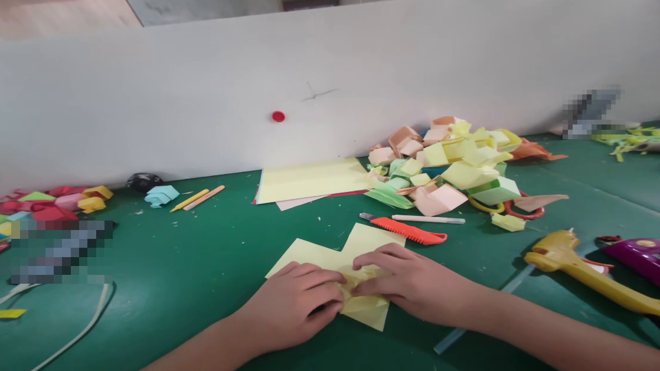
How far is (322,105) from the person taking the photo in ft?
1.962

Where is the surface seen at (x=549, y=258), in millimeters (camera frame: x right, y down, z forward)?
(297, 133, 270)

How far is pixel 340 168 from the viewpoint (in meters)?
0.573

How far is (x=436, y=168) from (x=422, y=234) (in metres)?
0.231

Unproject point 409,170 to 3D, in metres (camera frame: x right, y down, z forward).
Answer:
(0.168, -0.042, 0.416)

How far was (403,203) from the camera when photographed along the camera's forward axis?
0.388 m

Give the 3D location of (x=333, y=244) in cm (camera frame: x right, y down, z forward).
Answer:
(0.5, 13.9, 32.5)

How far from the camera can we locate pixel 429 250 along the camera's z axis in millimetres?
310

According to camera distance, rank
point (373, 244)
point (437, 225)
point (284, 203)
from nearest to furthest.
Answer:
1. point (373, 244)
2. point (437, 225)
3. point (284, 203)

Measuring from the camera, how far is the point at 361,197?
0.435 meters

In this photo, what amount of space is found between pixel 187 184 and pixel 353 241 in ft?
1.739

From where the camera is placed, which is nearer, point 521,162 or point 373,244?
point 373,244

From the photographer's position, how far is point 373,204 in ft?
1.358

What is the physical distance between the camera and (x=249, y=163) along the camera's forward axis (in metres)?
0.579

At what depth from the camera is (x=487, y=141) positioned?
1.318 ft

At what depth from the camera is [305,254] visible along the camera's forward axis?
31.1 centimetres

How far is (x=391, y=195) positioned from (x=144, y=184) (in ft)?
2.104

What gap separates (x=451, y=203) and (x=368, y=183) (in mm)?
194

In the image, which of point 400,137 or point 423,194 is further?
point 400,137

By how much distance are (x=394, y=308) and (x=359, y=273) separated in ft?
0.213

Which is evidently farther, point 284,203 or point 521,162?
point 521,162

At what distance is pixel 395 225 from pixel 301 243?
172 mm

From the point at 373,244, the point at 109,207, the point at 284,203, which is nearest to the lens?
the point at 373,244
